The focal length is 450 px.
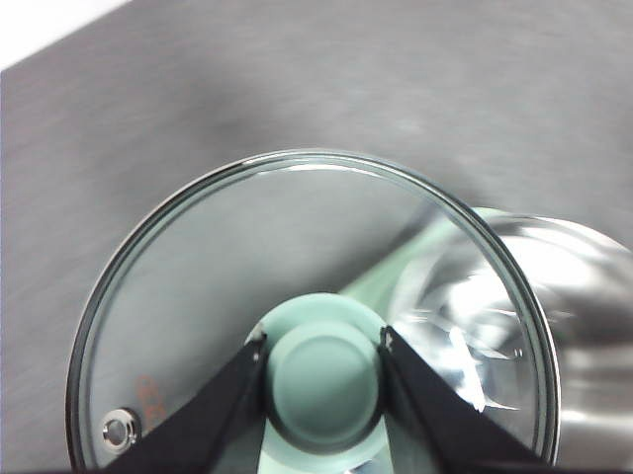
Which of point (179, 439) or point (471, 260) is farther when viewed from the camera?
point (471, 260)

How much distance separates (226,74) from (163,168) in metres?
0.113

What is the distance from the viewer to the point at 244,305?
163 millimetres

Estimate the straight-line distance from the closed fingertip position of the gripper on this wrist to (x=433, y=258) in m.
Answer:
0.058

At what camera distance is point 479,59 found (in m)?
0.449

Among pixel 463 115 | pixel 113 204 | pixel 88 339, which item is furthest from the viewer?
pixel 463 115

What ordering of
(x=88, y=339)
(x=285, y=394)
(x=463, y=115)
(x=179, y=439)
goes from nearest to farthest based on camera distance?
(x=179, y=439) → (x=285, y=394) → (x=88, y=339) → (x=463, y=115)

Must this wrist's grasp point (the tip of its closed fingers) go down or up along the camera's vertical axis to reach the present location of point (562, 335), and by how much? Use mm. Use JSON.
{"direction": "down", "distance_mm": 41}

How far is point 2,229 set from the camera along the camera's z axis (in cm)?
39.5

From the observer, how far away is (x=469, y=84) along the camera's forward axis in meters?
0.441

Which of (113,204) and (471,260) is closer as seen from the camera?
(471,260)

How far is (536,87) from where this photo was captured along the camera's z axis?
1.445ft

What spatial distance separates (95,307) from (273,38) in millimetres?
384

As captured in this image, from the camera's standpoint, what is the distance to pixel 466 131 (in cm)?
42.7

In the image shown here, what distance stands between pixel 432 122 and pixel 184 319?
34.3 centimetres

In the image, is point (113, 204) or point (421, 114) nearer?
point (113, 204)

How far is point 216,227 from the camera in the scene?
0.514 ft

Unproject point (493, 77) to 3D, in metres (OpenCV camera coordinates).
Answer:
(0.166, -0.158, 0.444)

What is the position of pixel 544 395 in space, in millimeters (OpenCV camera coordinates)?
(71, 51, 146)

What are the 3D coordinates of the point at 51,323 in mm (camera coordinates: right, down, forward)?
(-225, 71, 373)

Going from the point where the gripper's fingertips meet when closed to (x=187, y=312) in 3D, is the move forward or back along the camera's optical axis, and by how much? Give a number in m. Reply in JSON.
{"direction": "forward", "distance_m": 0.031}

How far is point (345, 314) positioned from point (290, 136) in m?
0.333

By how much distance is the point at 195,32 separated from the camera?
45.7cm

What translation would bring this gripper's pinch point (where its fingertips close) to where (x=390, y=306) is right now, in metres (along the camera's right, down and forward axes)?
(0.022, -0.005, 0.035)

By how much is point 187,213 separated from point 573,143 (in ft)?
1.305

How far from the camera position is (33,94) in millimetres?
434

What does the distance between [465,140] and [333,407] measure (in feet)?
1.221
